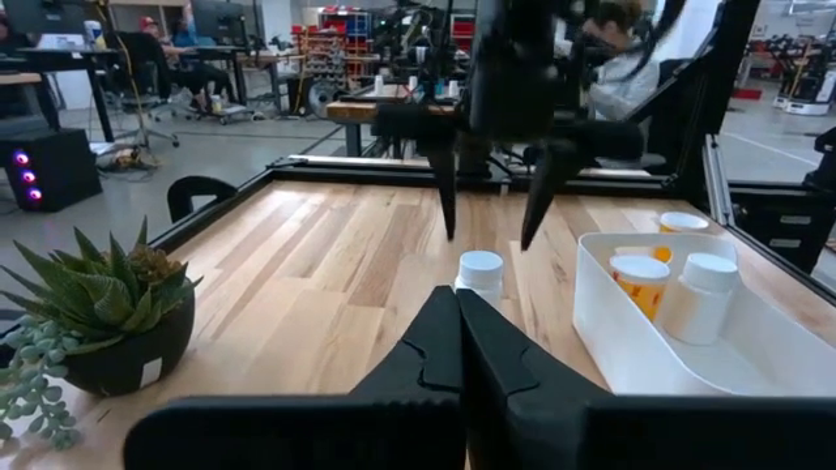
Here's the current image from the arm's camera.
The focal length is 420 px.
Does the left half of the photo contain less or more of the plant than the right half?
more
Held up as a printed transparency and seen from its printed side, which side of the white cap seen at column 709, row 273 would the plant be on, left or right?
left
Is the white cap seen at column 709, row 273 less or more of a hazard to an arm working on the left side of the view than to one on the right?
less
